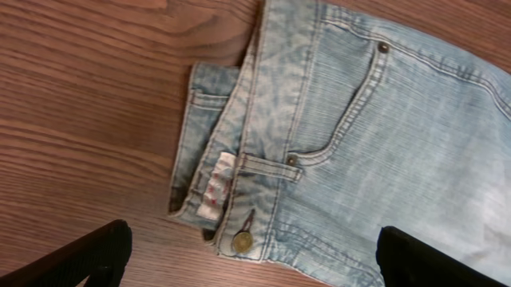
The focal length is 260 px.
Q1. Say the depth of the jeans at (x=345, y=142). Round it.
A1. The jeans lie at roughly 0.24 m from the camera.

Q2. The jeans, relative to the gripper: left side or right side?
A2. To grasp the jeans, the jaws have to slide right.

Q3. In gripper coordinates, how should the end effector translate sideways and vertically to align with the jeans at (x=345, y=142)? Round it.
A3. To center the jeans at (x=345, y=142) on the tool axis, the gripper moves 0.08 m to the right and 0.03 m down.

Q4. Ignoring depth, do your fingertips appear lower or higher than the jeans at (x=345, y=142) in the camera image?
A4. The fingertips are lower in the camera image.

